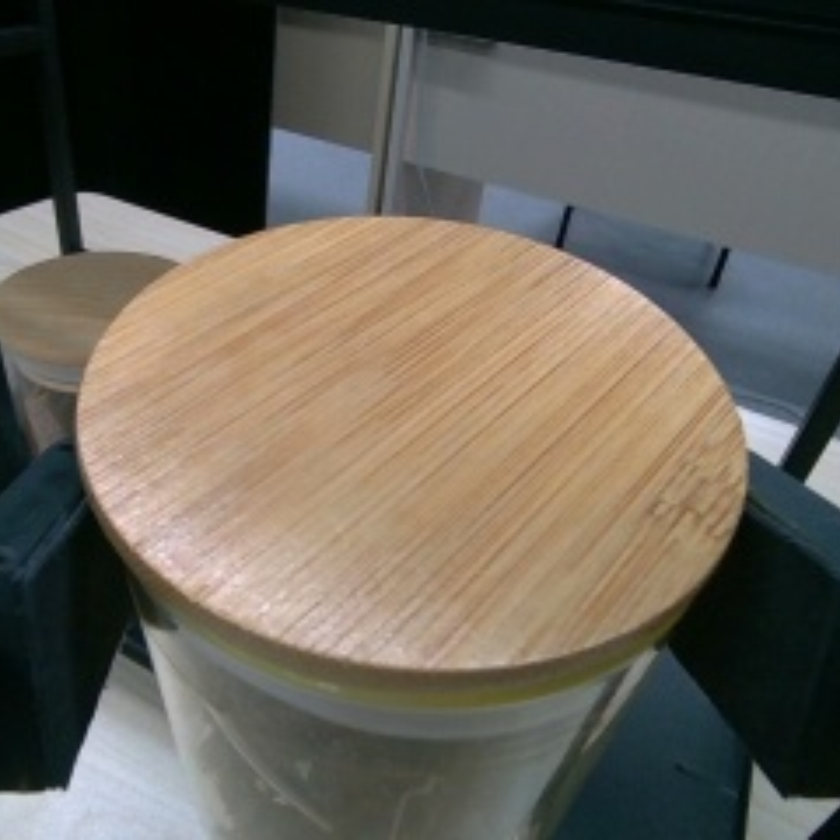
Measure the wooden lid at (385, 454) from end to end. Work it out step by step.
Physical span: about 6.1 cm
Endpoints: (77, 419), (745, 496)
Span in the image = sqrt((745 - 77)^2 + (496 - 419)^2) = 672 px
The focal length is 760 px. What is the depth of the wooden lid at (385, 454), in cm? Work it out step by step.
Distance from the camera = focal length * physical span / span in the image = 760 * 6.1 / 672 = 6.9 cm
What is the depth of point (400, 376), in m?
0.076
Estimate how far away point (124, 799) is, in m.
0.209
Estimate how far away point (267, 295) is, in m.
0.086
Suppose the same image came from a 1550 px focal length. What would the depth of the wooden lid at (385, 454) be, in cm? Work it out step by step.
Distance from the camera = focal length * physical span / span in the image = 1550 * 6.1 / 672 = 14.1 cm
